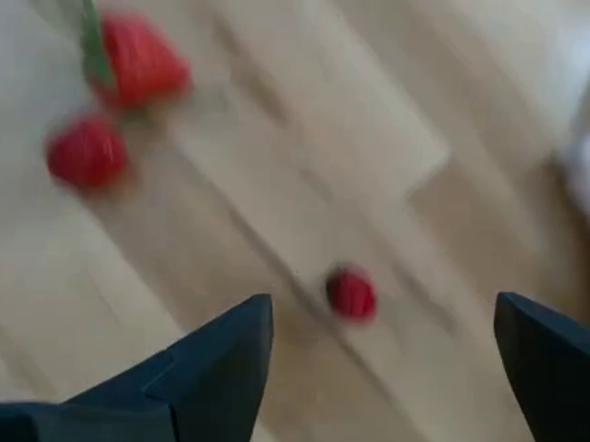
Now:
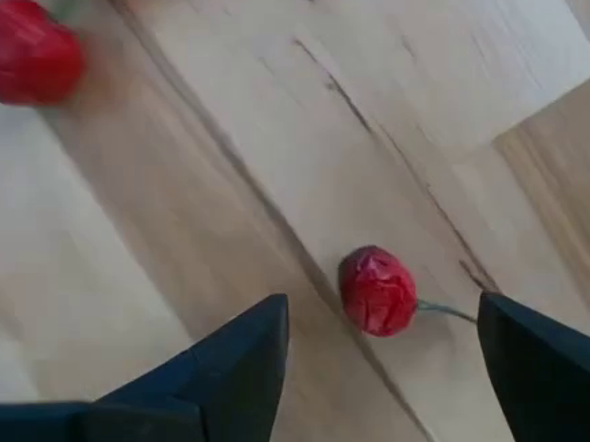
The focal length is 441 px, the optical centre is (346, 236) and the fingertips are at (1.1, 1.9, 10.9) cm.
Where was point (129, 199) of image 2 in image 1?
[154, 255]
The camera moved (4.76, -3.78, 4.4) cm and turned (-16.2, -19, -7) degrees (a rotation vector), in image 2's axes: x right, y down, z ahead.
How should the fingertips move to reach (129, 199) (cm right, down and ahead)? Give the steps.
Match in image 1: (154, 255)
Lens distortion: small
Without the rotation = (154, 255) rotated by (16.2, 19, 7) degrees = (315, 117)
Shift in x = 315 - 129 = 186 px
Pixels from centre = 315 - 346 = -31 px
Depth = (focal length × move right - pixels from centre × move ahead) / shift = (441 × 4.76 - (-31) × 4.4) / 186 = (2099.16 - (-136.4)) / 186 = 2235.56 / 186 = 12.0 cm
Right of the camera = (x - centre x) × depth / focal length = (129 - 346) × 12.0 / 441 = -5.9 cm
Down from the camera = (y - centre y) × depth / focal length = (199 - 236) × 12.0 / 441 = -1.0 cm
From the fingertips = (right, down, depth) - fingertips = (-5.9, -1.0, 12.0) - (1.1, 1.9, 10.9) = (-7.0, -2.9, 1.1) cm
Would the fingertips close on that exact spot? no
